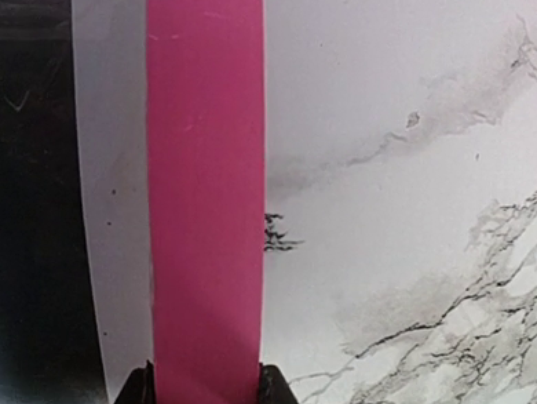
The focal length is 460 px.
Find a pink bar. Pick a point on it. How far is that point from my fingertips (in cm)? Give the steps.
Where the fingertips would meet: pixel (206, 387), depth ≈ 9.3 cm
Pink bar: pixel (207, 130), depth ≈ 7.5 cm
Forward = object depth − fingertip depth = 7.5 − 9.3 = -1.8 cm
Right of the fingertips ≈ 0.0 cm
Down from the fingertips ≈ -5.6 cm
Straight-line distance = √(forward² + right² + down²) = √((-1.8)² + 0.0² + (-5.6)²) = 5.9 cm
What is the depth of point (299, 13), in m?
0.126
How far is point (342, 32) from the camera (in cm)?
12.9
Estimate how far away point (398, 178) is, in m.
0.134
